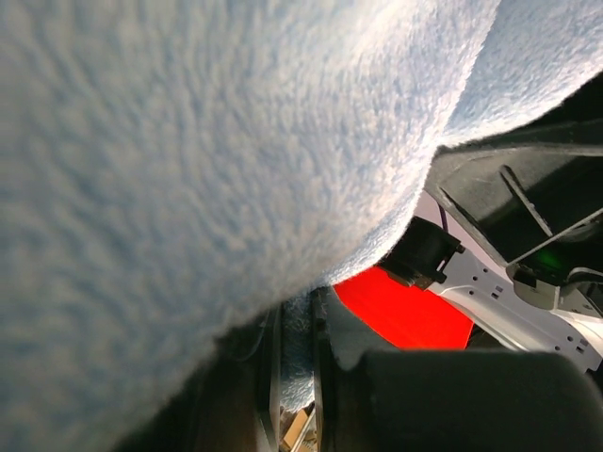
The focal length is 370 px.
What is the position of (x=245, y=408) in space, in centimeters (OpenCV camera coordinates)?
(-1.0, 3.2, 6.5)

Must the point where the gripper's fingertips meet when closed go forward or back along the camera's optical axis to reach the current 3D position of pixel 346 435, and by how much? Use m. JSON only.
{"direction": "back", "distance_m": 0.086}

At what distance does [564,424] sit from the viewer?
0.096 feet

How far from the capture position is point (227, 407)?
55 mm

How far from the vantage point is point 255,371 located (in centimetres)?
7.5

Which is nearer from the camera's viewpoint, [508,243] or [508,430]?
[508,430]

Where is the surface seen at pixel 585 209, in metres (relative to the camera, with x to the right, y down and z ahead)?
(0.109, -0.008, 0.140)

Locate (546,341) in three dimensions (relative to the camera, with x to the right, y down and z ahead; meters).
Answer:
(0.291, 0.133, 0.433)

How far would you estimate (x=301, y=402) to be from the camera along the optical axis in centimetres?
12.0

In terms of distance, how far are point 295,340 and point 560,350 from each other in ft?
0.280

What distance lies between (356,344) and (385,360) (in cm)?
3.3

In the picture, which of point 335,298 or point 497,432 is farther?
point 335,298

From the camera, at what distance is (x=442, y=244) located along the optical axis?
0.472 metres

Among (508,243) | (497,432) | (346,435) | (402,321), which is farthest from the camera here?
(402,321)

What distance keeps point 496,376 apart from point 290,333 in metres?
0.084

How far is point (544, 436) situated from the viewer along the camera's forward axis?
2.9 cm

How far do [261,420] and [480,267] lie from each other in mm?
439

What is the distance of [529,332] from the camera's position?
0.436 metres

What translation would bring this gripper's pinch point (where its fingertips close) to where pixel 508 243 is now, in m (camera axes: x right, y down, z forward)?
(0.089, -0.013, 0.005)

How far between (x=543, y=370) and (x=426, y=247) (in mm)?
461

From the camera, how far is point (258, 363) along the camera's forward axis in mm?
80

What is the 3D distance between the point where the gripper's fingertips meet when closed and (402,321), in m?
0.603

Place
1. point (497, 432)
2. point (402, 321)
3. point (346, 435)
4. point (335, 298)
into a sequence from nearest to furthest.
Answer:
point (497, 432), point (346, 435), point (335, 298), point (402, 321)

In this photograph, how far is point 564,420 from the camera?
2.9 cm

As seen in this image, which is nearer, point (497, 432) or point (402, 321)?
point (497, 432)
